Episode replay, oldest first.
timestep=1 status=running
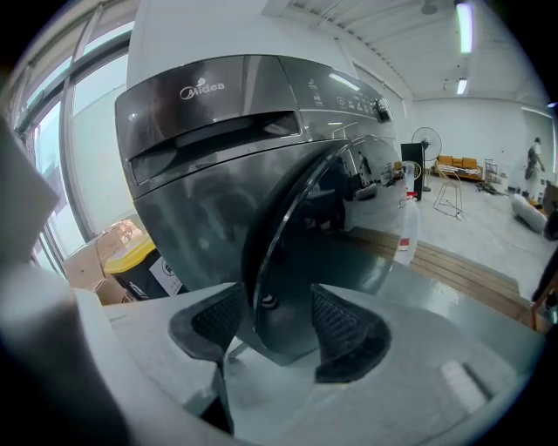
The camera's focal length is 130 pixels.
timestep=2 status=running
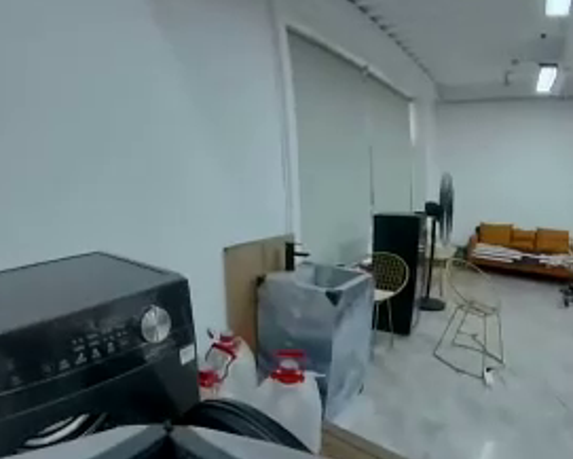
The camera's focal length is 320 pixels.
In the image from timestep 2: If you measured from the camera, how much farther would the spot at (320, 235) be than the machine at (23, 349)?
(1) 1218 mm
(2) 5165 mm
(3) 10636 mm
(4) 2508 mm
(4)
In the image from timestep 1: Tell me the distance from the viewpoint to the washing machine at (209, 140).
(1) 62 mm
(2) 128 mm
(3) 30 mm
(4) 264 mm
(2)
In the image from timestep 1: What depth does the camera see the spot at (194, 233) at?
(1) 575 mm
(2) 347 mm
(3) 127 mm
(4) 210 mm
(3)
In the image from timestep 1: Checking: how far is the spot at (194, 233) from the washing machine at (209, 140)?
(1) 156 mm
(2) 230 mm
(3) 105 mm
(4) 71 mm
(3)
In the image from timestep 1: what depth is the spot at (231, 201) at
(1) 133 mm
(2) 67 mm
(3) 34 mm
(1)
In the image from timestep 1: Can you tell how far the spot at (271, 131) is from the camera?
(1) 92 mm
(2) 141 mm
(2)
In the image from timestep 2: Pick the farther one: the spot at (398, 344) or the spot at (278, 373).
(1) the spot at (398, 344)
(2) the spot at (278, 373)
(1)
